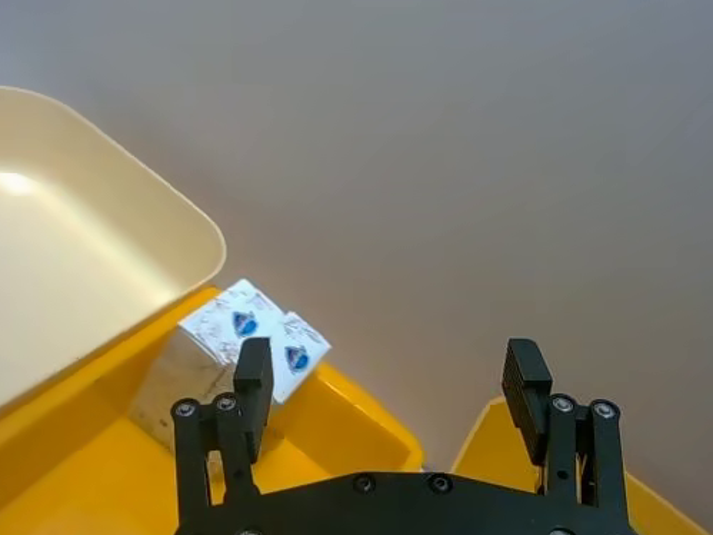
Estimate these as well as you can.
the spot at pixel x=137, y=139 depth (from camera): 0.462 m.
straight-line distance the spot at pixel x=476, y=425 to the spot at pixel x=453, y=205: 0.134 m.
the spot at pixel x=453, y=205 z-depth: 0.349 m.
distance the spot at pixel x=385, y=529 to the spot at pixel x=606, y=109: 0.255 m.
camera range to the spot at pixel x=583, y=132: 0.298 m.
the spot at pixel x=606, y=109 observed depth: 0.289 m.
